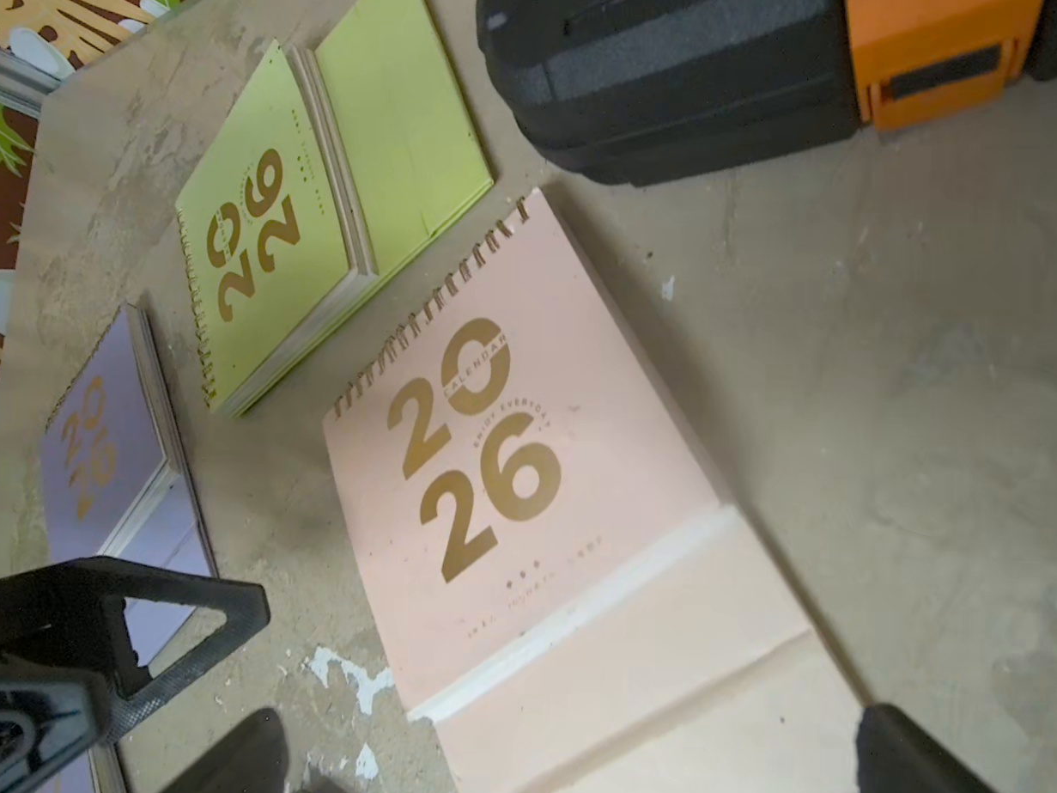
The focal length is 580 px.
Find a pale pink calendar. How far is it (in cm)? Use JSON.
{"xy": [524, 485], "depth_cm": 22.2}
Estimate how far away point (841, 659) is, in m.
0.170
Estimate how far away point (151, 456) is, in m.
0.364
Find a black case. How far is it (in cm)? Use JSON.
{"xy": [661, 27], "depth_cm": 14.7}
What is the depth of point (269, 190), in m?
0.325
